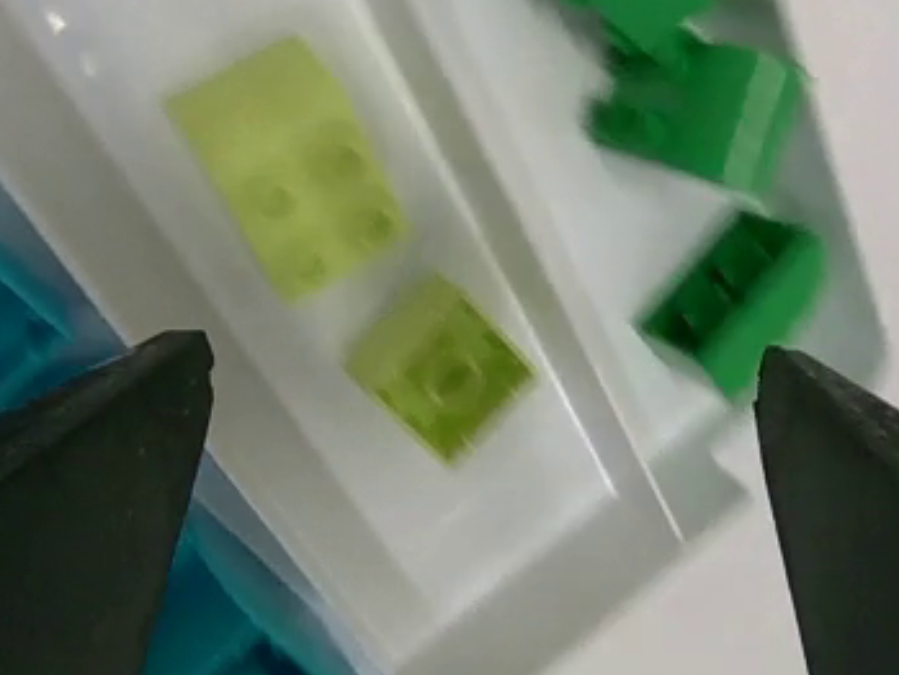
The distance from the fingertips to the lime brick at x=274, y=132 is 8.0 cm.
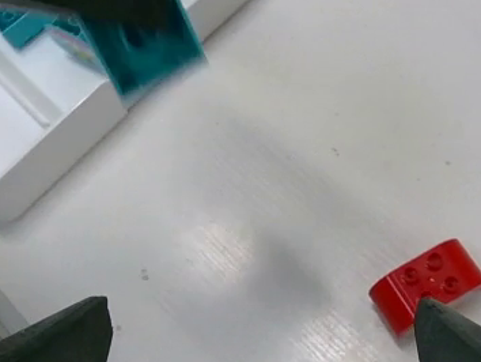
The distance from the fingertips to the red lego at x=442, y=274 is 18.0 cm.
